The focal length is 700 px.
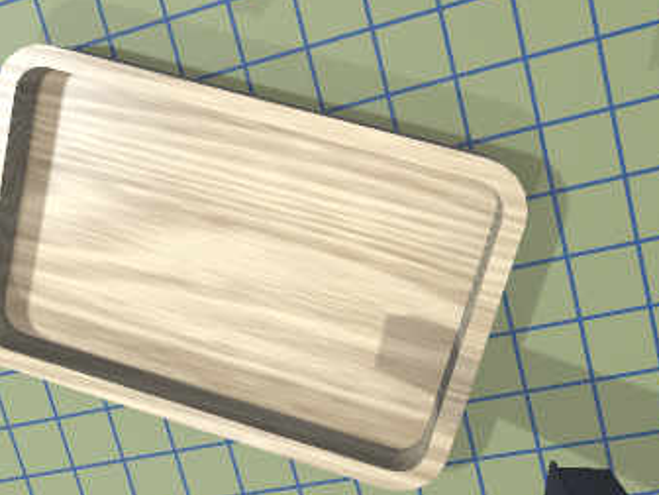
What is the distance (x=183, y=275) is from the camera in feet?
0.599

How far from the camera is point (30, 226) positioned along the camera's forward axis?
7.25 inches

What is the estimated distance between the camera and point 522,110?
0.550 ft

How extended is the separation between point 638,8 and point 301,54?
7.7cm

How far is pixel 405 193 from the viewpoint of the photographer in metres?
0.172

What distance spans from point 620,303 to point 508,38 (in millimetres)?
69

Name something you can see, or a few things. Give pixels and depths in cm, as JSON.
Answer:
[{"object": "tray", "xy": [238, 262], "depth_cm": 18.0}]

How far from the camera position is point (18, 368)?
181 mm

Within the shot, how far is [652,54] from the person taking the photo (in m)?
0.162

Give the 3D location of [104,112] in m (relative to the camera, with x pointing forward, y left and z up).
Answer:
(0.175, 0.058, 0.034)

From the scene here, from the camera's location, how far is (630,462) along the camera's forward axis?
0.603ft

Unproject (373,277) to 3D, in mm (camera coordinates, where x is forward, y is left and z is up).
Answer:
(177, -11, -7)

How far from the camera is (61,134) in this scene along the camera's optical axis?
0.178 metres
